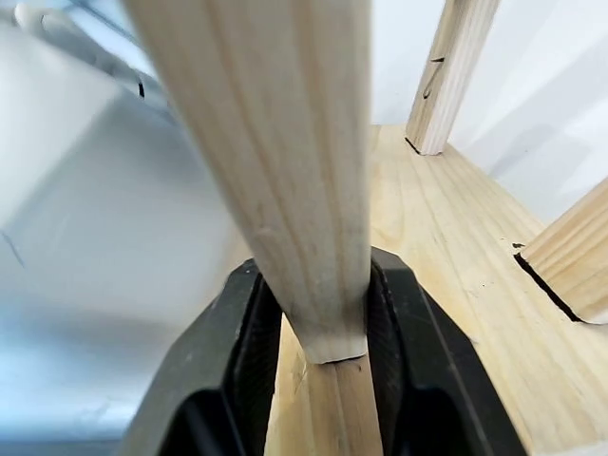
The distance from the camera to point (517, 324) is 0.110 metres.
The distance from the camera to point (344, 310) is 0.077 metres.
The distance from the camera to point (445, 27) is 0.232 metres.
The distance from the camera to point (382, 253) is 0.081 metres.
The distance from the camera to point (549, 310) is 0.115 metres.
